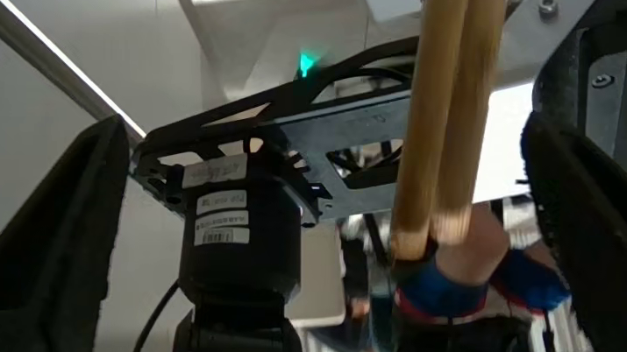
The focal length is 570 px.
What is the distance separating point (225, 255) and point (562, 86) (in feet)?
0.710

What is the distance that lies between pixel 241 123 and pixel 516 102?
162 millimetres

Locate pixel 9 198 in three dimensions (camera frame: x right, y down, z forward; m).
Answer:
(-0.215, 0.016, 0.388)

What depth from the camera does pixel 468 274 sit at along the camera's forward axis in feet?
4.230

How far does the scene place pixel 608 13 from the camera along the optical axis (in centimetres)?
29.4

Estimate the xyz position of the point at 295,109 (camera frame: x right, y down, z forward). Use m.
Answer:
(-0.012, -0.040, 0.346)

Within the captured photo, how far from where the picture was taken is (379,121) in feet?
1.125

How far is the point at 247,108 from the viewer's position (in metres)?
0.363

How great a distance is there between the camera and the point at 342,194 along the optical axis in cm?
42.4

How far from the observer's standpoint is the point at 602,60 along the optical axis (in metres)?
0.290

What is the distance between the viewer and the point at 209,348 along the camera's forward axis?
34.9cm

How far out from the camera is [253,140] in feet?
1.206

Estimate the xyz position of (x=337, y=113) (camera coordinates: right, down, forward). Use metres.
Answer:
(0.013, -0.038, 0.340)

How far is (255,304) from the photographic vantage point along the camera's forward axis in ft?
1.184
